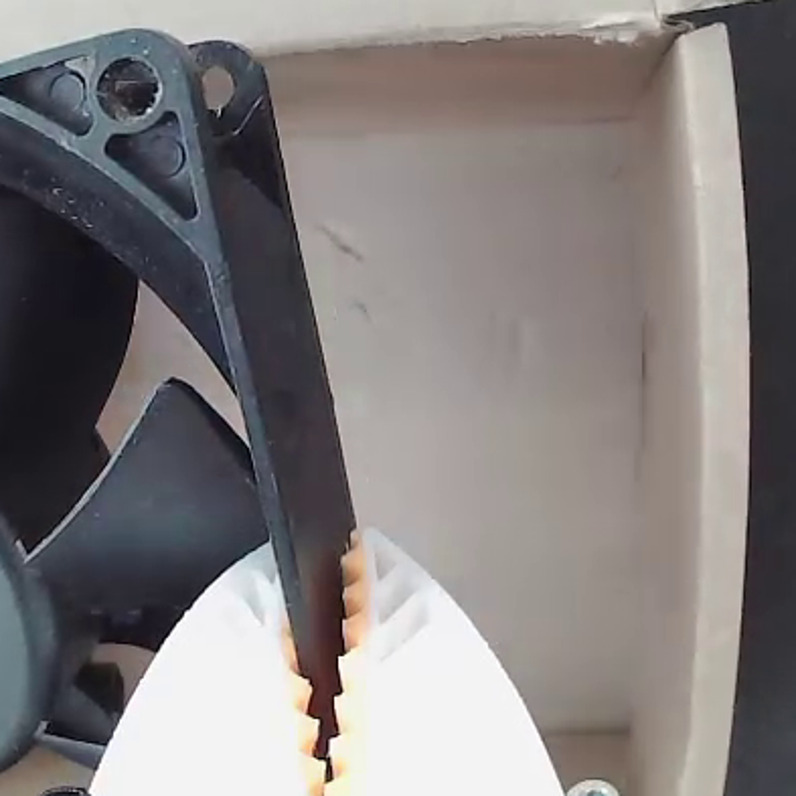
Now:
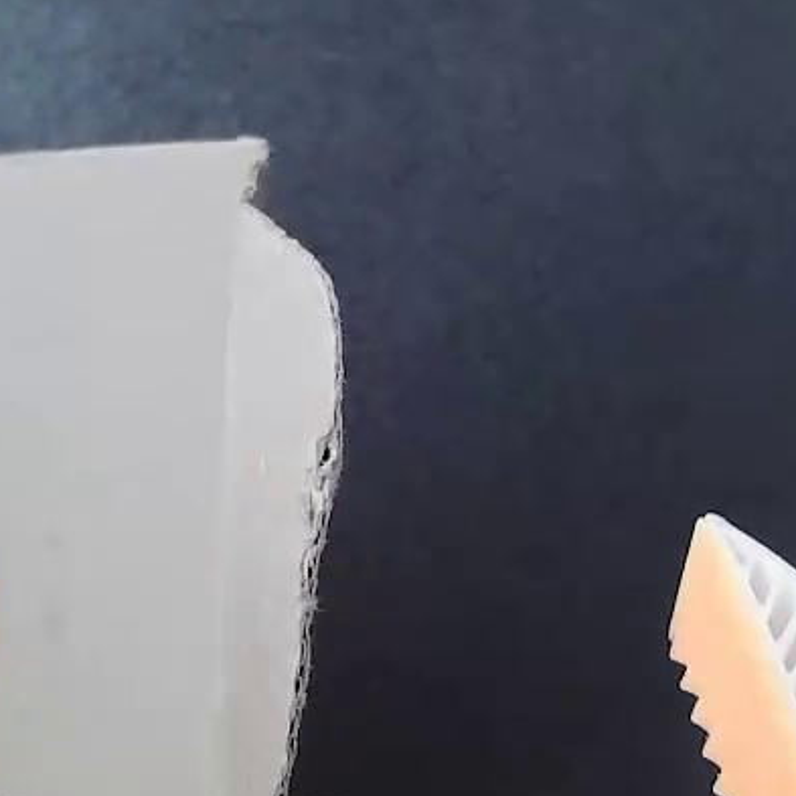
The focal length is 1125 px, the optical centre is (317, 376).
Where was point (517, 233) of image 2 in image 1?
out of view
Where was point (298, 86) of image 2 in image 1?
out of view
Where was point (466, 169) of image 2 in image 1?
out of view
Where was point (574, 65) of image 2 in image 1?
out of view
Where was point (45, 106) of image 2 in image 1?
out of view
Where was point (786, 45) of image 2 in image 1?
out of view
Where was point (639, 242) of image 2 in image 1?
out of view
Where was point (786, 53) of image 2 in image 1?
out of view
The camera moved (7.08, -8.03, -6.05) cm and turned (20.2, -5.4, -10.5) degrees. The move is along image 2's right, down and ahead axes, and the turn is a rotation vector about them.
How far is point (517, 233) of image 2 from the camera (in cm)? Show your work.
In image 1: out of view, so can't triangulate
Estimated depth ≈ 29.8 cm
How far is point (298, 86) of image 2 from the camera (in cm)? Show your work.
In image 1: out of view, so can't triangulate
Estimated depth ≈ 33.5 cm
